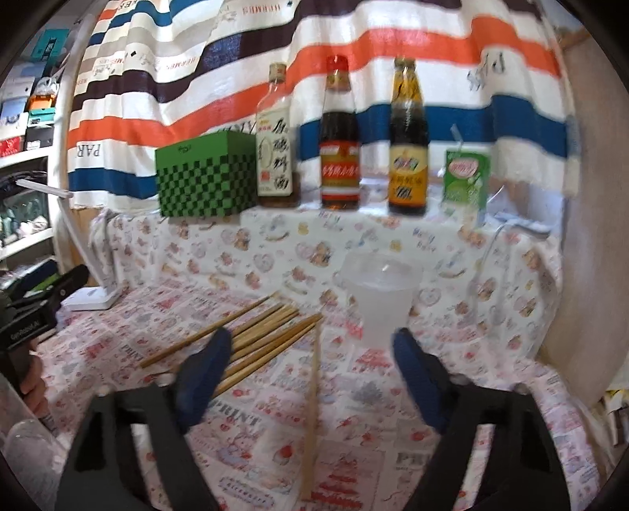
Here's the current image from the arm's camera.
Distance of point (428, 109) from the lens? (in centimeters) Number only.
28.0

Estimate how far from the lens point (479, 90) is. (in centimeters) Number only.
23.2

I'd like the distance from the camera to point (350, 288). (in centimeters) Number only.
26.6

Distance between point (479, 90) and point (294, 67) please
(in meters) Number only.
0.310

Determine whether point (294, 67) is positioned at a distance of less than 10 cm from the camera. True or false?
False.

